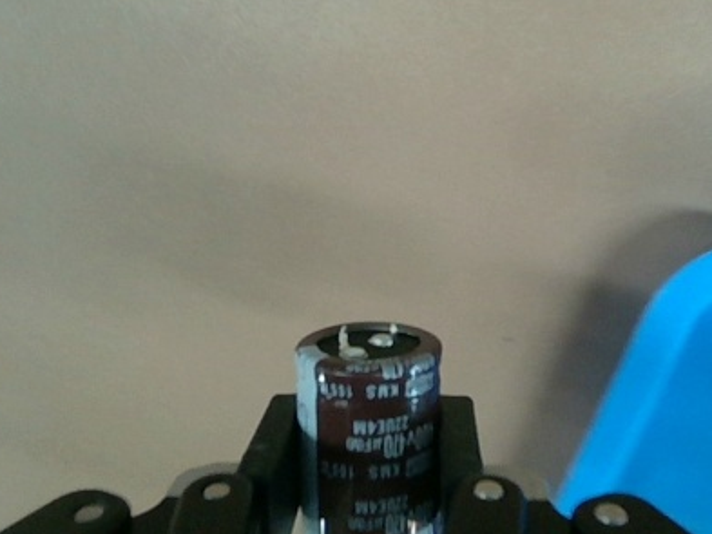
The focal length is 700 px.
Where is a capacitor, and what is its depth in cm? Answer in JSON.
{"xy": [368, 473], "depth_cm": 13.4}
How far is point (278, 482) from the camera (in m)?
0.131
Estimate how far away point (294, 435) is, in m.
0.148
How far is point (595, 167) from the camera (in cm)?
24.6
